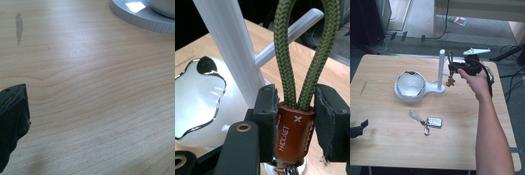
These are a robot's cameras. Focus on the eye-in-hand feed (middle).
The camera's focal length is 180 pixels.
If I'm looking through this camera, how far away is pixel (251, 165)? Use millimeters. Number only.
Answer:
53
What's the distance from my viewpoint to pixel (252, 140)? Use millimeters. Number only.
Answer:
63
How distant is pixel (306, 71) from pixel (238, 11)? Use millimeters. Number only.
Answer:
295
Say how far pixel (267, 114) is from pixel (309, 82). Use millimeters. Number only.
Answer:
30
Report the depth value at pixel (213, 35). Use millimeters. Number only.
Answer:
99
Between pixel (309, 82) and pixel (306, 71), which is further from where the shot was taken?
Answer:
pixel (306, 71)
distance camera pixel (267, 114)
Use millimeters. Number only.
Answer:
75
